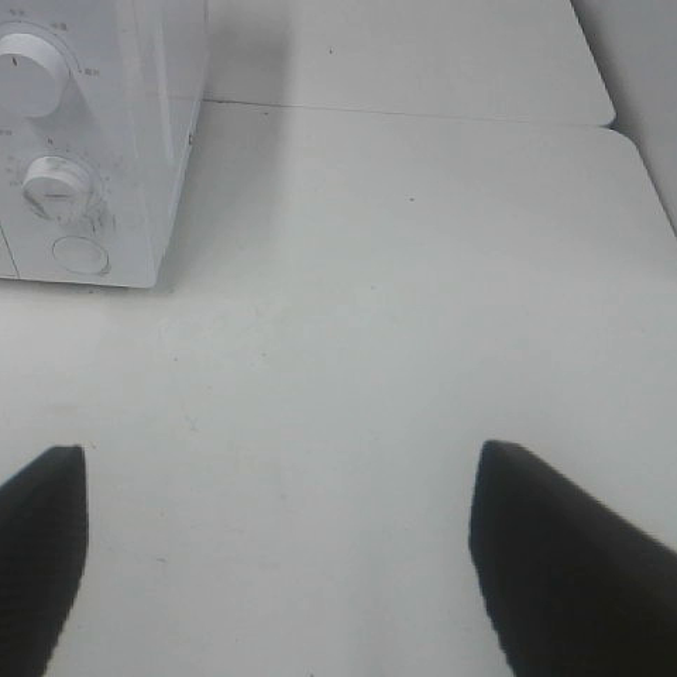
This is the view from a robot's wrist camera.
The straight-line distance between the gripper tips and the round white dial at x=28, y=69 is 11 in.
